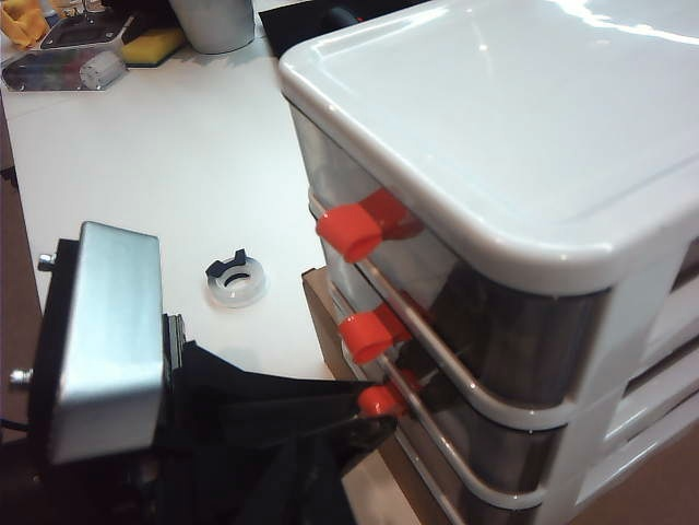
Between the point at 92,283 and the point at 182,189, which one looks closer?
the point at 92,283

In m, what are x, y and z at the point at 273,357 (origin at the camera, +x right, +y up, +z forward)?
(-0.063, -0.074, 0.381)

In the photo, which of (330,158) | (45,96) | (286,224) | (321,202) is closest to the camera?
(330,158)

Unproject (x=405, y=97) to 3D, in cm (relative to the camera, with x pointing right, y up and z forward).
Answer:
(1.3, 4.2, 12.8)

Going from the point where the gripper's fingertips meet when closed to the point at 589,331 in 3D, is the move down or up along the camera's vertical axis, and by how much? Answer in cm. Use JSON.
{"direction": "up", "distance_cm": 2.3}

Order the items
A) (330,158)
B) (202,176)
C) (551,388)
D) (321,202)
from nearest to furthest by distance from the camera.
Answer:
1. (551,388)
2. (330,158)
3. (321,202)
4. (202,176)

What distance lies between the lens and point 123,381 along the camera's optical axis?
0.377ft

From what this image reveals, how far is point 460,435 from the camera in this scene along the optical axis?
153mm

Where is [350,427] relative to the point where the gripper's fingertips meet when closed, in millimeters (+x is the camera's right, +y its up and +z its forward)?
(7, -28, 98)

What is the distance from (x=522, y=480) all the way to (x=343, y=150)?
4.21 inches

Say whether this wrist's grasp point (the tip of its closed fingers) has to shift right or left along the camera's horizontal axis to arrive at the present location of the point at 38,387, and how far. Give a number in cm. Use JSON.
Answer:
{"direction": "left", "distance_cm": 6.2}

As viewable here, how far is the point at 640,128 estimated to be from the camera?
106mm

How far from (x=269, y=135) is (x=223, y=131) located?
0.222ft

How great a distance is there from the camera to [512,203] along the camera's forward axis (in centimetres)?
9.3

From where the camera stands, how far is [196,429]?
196 mm

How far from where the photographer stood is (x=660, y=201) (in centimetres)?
8.8

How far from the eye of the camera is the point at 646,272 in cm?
9.1

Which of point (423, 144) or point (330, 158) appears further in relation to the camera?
point (330, 158)

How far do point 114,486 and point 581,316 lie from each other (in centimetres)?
15.1

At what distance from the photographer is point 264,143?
0.621 metres

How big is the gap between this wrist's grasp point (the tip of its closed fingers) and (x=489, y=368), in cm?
4.8

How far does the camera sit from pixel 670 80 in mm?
120

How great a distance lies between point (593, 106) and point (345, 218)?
0.065 metres

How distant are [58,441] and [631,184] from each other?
0.439 feet

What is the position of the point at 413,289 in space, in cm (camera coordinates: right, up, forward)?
(1.6, -0.8, 13.7)

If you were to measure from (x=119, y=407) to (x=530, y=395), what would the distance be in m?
0.096

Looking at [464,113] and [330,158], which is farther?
[330,158]
